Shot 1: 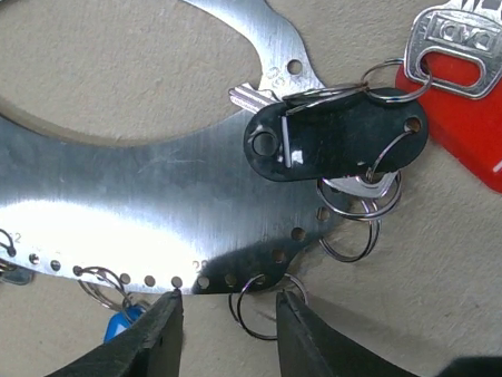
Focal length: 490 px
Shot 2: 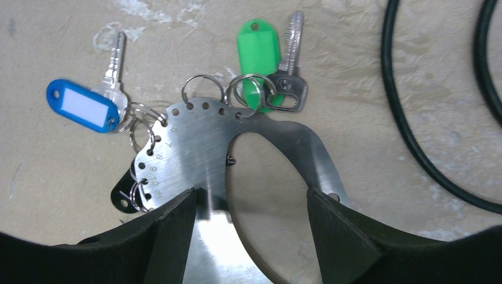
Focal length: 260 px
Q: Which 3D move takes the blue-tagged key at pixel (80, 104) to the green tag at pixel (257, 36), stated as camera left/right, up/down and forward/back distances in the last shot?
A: 10.7 centimeters to the right, 3.4 centimeters up, 1.7 centimeters back.
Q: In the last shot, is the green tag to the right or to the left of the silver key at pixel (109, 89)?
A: Right.
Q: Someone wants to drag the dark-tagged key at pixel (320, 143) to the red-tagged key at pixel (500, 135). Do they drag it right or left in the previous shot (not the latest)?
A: Right.
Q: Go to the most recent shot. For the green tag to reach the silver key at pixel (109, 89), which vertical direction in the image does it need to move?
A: Down.
